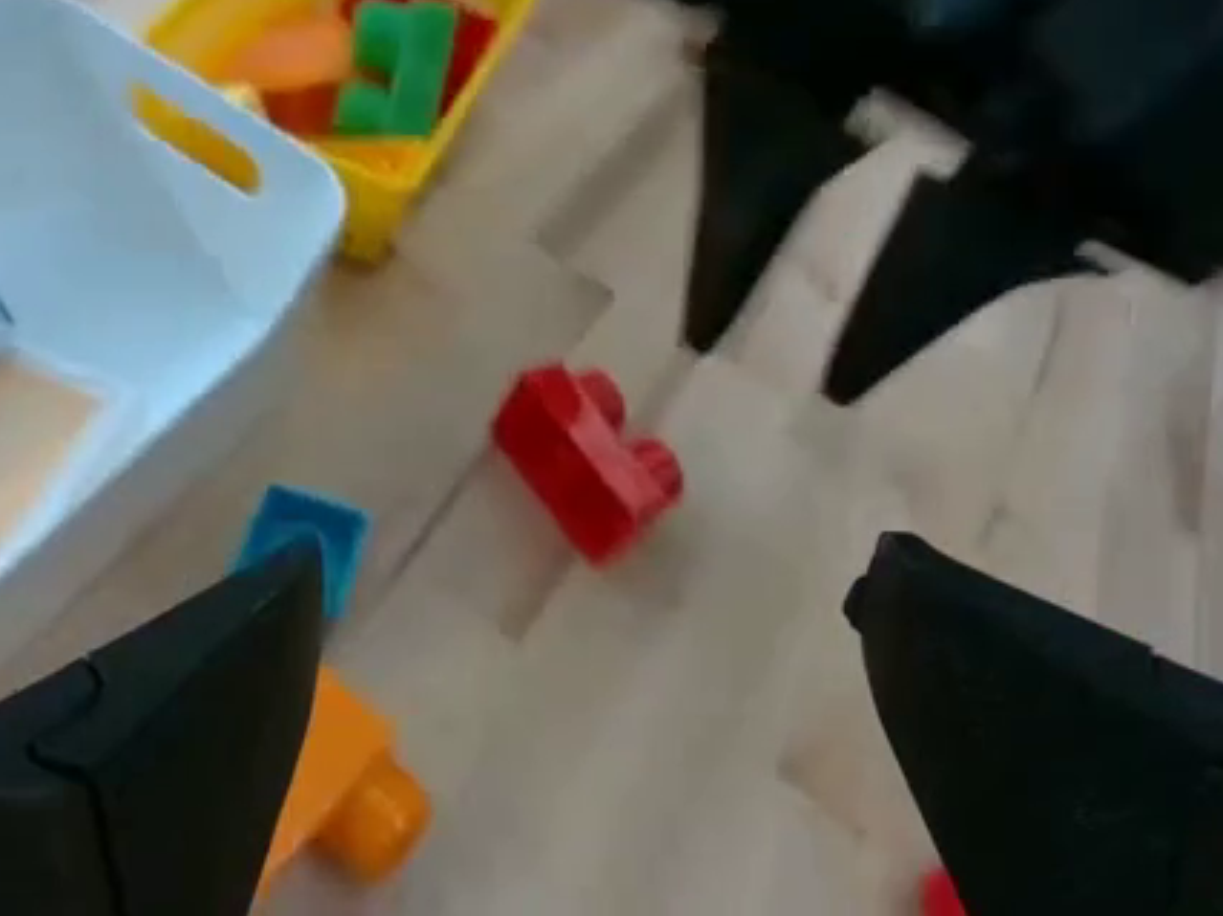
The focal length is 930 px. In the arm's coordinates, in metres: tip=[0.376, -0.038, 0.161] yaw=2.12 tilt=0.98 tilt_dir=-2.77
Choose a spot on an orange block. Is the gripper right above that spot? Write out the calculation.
Orange block: pixel (357, 805)
Going straight down, the gripper lands at: (394, 825)
Error right in the image ≈ -0.010 m
Error up in the image ≈ 0.004 m
Image right, in the arm's axes = (cos(yaw), sin(yaw)) = (cos(2.12), sin(2.12)) = (-0.522, 0.853)
Image up, in the arm's axes = (-sin(yaw), cos(yaw)) = (-0.853, -0.522)
Move = error right × image right + error up × image up = -0.010 × (-0.522, 0.853) + 0.004 × (-0.853, -0.522) = (0.002, -0.011) m
Goal = tip + move = (0.376, -0.038) + (0.002, -0.011) = (0.378, -0.049) m
Distance to move = √(0.002² + (-0.011)²) = 0.011 m
Lined up (within 0.02 m)? 0.011 < 0.02, so yes
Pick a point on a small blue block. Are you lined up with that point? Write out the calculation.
Small blue block: pixel (291, 509)
Going straight down, the gripper lands at: (394, 825)
Error right in the image ≈ -0.035 m
Error up in the image ≈ 0.086 m
Image right, in the arm's axes = (cos(yaw), sin(yaw)) = (cos(2.12), sin(2.12)) = (-0.522, 0.853)
Image up, in the arm's axes = (-sin(yaw), cos(yaw)) = (-0.853, -0.522)
Move = error right × image right + error up × image up = -0.035 × (-0.522, 0.853) + 0.086 × (-0.853, -0.522) = (-0.055, -0.075) m
Goal = tip + move = (0.376, -0.038) + (-0.055, -0.075) = (0.321, -0.113) m
Distance to move = √((-0.055)² + (-0.075)²) = 0.093 m
Lined up (within 0.02 m)? 0.093 ≥ 0.02, so no
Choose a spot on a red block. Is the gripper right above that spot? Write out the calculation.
Red block: pixel (604, 478)
Going straight down, the gripper lands at: (394, 825)
Error right in the image ≈ 0.059 m
Error up in the image ≈ 0.104 m
Image right, in the arm's axes = (cos(yaw), sin(yaw)) = (cos(2.12), sin(2.12)) = (-0.522, 0.853)
Image up, in the arm's axes = (-sin(yaw), cos(yaw)) = (-0.853, -0.522)
Move = error right × image right + error up × image up = 0.059 × (-0.522, 0.853) + 0.104 × (-0.853, -0.522) = (-0.120, -0.004) m
Goal = tip + move = (0.376, -0.038) + (-0.120, -0.004) = (0.256, -0.042) m
Distance to move = √((-0.120)² + (-0.004)²) = 0.120 m
Lined up (within 0.02 m)? 0.120 ≥ 0.02, so no
